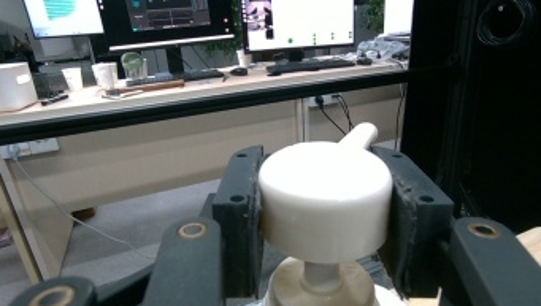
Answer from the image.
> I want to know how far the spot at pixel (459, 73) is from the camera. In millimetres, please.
Depth: 1242mm.
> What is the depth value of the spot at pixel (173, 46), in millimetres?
1716mm from the camera.
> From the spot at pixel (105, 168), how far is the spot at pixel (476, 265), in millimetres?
About 1546mm, straight-line.
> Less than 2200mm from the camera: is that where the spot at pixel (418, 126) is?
Yep
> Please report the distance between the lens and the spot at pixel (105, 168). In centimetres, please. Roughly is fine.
The depth is 143cm.
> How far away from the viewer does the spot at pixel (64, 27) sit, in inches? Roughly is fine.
143in, roughly.
